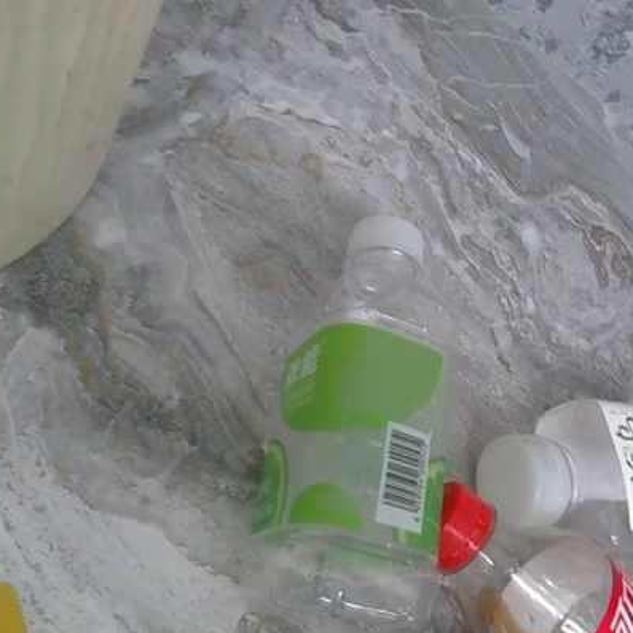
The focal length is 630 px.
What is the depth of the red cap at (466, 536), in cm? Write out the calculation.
Physical size ≈ 2.7 cm
Opposite edges: (464, 565), (470, 490)
Size in the image = √((470 − 464)² + (565 − 490)²) = 75 px
Distance from the camera = focal length × physical size / size in the image = 630 × 2.7 / 75 = 22.7 cm
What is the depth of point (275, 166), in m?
0.30
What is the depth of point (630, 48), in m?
0.44
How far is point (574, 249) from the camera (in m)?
0.38
